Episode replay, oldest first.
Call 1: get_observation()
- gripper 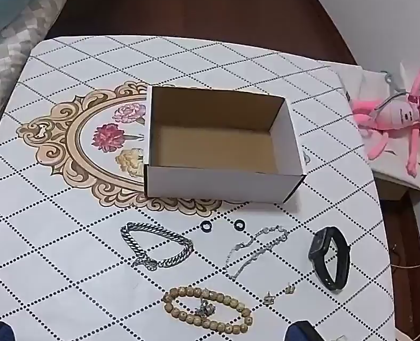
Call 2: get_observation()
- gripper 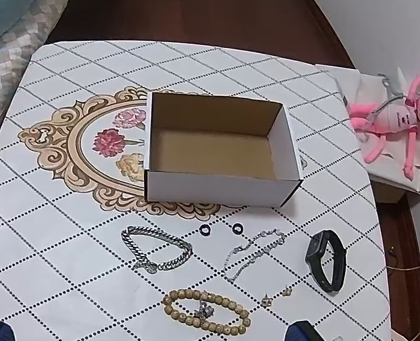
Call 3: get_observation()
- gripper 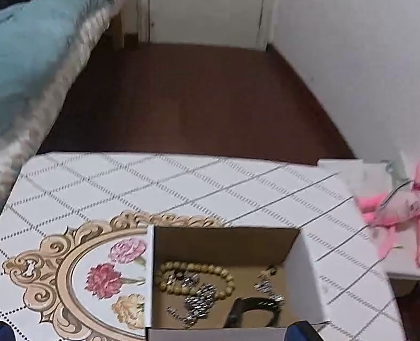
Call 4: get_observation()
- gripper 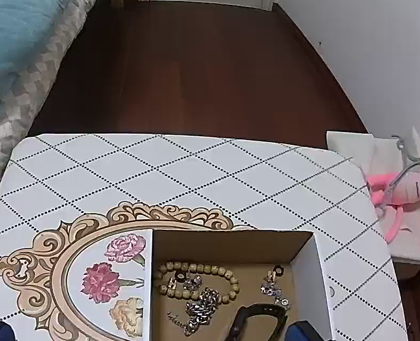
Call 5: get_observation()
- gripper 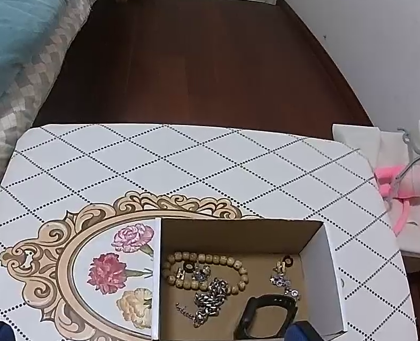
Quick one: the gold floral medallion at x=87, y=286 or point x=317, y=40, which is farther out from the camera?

point x=317, y=40

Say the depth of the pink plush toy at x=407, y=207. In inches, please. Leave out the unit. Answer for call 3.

31.9

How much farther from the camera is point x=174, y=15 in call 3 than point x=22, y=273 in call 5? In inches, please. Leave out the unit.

70.5

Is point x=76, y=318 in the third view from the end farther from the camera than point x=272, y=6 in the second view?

No

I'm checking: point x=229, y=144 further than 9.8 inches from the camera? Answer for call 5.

Yes

